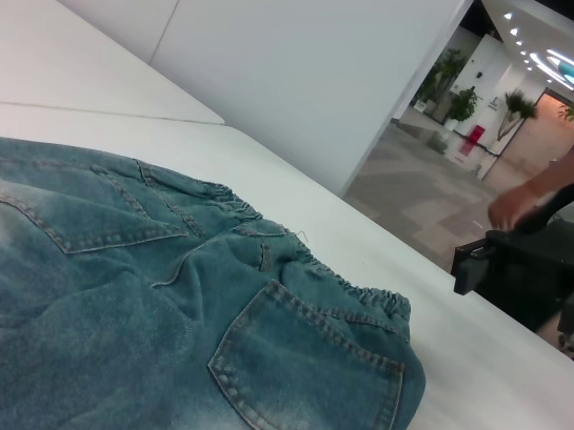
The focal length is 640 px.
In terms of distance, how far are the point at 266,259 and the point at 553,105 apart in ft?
17.825

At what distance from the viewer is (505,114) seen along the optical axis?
5479 mm

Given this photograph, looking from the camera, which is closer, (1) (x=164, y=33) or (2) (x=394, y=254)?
(2) (x=394, y=254)

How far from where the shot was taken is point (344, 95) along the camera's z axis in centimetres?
91.8

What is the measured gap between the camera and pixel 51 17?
95.7cm

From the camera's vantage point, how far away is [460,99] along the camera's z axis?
557.9 cm

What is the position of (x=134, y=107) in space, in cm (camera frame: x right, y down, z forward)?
(-18.1, -12.7, 76.3)

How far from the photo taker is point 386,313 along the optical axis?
20.29 inches

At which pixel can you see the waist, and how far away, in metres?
[358, 298], 0.533 metres

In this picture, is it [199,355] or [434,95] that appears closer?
[199,355]

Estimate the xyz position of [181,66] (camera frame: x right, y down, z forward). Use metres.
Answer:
(-0.165, -0.233, 1.011)

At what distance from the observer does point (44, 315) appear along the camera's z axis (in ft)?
0.940

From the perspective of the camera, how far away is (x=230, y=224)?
0.554 m

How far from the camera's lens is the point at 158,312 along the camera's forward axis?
0.349 m

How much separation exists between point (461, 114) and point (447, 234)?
2007 mm

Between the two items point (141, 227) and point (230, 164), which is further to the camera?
point (230, 164)

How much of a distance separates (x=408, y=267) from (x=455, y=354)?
0.184 meters

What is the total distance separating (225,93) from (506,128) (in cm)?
493.7
